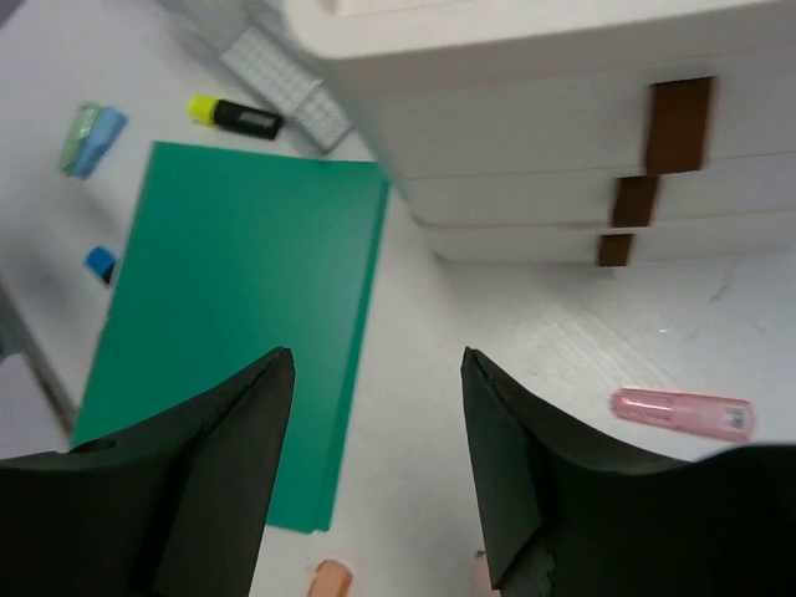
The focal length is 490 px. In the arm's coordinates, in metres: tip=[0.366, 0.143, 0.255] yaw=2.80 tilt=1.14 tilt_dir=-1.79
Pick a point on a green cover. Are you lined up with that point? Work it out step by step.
Green cover: at (253, 248)
Spot straight below the gripper: (469, 399)
Error right in the picture ≈ -0.191 m
Error up in the picture ≈ 0.135 m
Picture right, in the arm's axes = (cos(yaw), sin(yaw)) = (cos(2.80), sin(2.80)) = (-0.942, 0.335)
Picture up, in the arm's axes = (-sin(yaw), cos(yaw)) = (-0.335, -0.942)
Move = error right × picture right + error up × picture up = -0.191 × (-0.942, 0.335) + 0.135 × (-0.335, -0.942) = (0.135, -0.191) m
Target = tip + move = (0.366, 0.143) + (0.135, -0.191) = (0.501, -0.048) m
Length of the move = √(0.135² + (-0.191)²) = 0.234 m
Lined up (within 0.02 m)? 0.234 ≥ 0.02, so no
